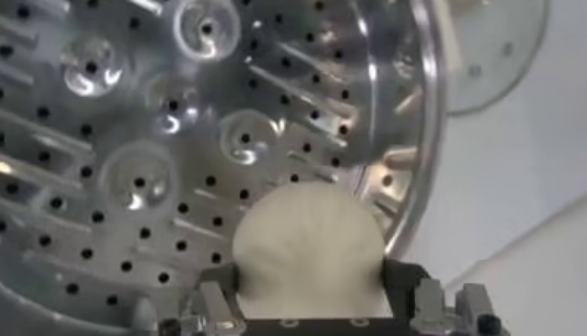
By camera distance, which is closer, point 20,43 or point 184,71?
point 20,43

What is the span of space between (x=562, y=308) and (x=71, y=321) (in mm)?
450

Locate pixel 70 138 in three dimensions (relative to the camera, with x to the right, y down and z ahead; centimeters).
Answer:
(-13.1, -1.7, 28.1)

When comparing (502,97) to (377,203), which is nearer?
(377,203)

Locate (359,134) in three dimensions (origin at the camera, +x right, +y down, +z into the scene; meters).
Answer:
(0.046, -0.024, 0.341)

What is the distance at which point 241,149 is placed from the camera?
31.9cm

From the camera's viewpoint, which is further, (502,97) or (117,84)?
(502,97)

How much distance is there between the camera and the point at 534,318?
0.486 m

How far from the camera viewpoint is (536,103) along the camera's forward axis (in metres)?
0.596

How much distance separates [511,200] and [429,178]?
1.197ft

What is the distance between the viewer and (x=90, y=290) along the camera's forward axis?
0.296 m

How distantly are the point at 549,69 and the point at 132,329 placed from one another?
557 millimetres

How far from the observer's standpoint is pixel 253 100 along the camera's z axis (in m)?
0.318

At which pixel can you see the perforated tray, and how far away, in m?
(148, 104), 0.294 m

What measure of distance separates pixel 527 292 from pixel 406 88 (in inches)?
13.28

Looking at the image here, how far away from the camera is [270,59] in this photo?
0.319 meters

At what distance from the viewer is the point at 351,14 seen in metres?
0.332

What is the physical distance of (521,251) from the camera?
59.0cm
